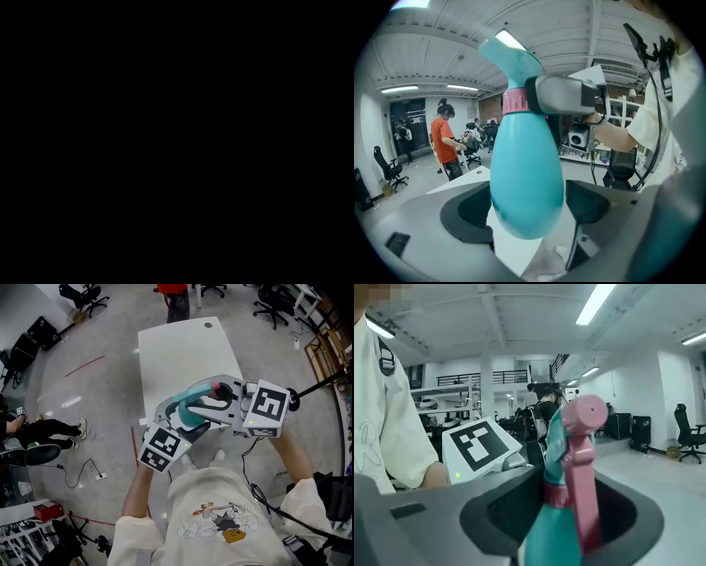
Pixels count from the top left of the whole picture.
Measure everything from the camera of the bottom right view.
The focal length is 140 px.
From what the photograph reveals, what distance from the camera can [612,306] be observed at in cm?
159.3

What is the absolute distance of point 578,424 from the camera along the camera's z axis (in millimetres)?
72

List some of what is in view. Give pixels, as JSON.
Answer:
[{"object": "spray bottle", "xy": [551, 560]}]

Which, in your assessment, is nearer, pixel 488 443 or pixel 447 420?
pixel 488 443

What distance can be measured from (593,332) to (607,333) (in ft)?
1.330

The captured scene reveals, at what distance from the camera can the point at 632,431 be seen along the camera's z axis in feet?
11.227

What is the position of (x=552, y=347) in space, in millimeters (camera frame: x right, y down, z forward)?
(520, -1966, 3183)

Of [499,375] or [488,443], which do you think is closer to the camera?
[488,443]

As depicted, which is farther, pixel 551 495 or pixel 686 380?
pixel 686 380

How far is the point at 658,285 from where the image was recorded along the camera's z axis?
0.747 meters

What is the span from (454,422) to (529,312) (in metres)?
2.711

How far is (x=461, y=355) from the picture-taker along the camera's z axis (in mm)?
3173

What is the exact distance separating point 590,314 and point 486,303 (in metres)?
1.518

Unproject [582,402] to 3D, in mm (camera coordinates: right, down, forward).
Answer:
(28, -11, 71)

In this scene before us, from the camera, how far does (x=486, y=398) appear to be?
130.51 inches

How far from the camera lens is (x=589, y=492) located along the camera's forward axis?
0.075 metres

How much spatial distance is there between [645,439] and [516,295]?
427.3cm

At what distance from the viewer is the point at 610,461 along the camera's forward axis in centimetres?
302.4
